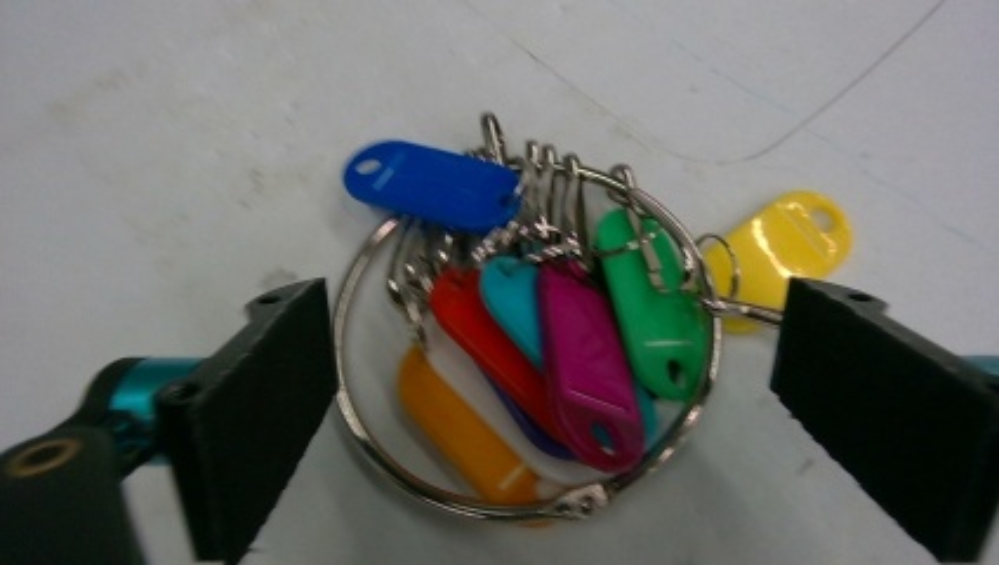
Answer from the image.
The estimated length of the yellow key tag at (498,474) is 4 centimetres.
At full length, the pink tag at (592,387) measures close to 4 centimetres.
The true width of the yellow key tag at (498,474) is 1 centimetre.
